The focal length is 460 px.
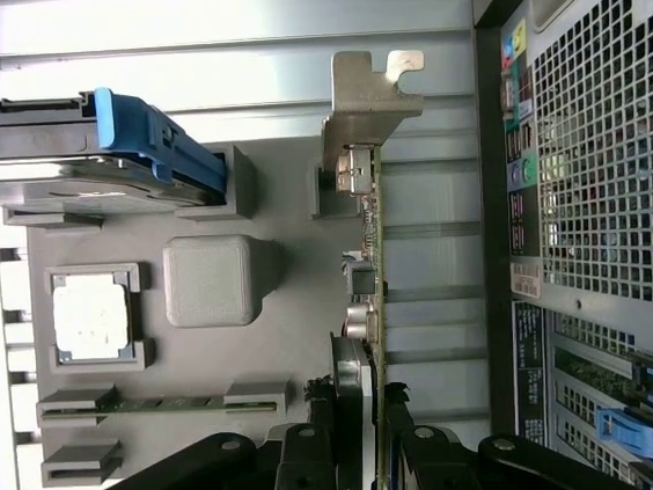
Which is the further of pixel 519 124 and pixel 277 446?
pixel 519 124

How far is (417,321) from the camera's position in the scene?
11.32 inches

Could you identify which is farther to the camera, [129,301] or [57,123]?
[129,301]

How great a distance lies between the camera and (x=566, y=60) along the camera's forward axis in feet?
0.65

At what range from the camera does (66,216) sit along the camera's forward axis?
0.25m

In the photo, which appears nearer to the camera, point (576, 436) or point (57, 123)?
point (57, 123)

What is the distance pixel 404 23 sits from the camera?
0.28 m

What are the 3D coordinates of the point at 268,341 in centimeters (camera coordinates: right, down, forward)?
(-3.6, 6.0, 28.3)

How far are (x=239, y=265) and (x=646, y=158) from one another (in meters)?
0.14

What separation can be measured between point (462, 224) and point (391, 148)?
2.54 inches

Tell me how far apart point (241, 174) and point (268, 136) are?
43 mm

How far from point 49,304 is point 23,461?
10.9 centimetres

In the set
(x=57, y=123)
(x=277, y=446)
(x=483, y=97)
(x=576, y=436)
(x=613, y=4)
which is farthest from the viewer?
(x=483, y=97)

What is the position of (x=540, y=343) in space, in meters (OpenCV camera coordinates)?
(0.128, 0.059, 0.268)

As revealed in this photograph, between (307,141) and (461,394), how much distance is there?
0.613 feet

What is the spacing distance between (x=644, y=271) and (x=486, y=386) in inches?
6.11

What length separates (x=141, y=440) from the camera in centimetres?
28.3

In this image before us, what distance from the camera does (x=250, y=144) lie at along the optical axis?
0.934 feet

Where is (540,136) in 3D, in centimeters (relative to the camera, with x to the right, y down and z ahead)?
(10.6, -5.4, 22.7)

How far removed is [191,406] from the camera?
0.872 ft

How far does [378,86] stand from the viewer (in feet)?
0.38

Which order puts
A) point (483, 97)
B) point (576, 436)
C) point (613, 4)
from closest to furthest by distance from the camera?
point (613, 4)
point (576, 436)
point (483, 97)

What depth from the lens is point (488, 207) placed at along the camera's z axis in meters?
0.27
